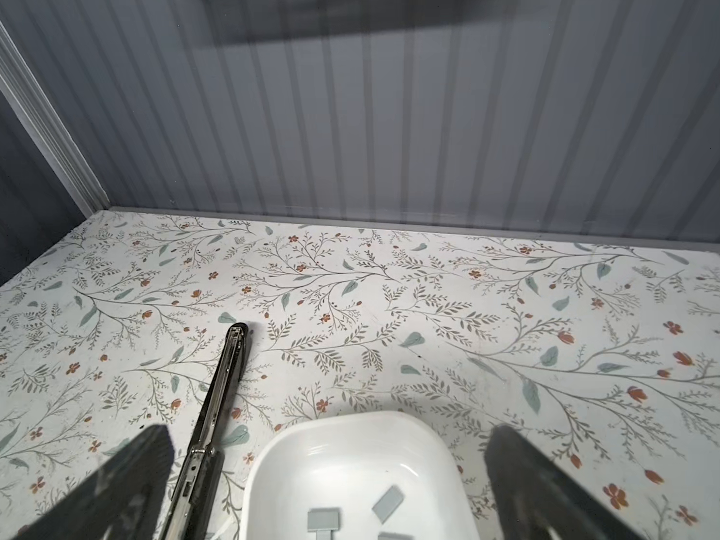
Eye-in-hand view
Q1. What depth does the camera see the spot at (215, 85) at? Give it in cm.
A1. About 50.6 cm.

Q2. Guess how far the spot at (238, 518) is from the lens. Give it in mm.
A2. About 294 mm.

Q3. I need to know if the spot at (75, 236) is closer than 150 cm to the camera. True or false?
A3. True.

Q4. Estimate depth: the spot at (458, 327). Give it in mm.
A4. About 426 mm.

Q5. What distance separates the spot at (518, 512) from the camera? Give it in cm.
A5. About 8.8 cm.

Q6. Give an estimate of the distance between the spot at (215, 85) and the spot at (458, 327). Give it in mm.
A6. About 508 mm.

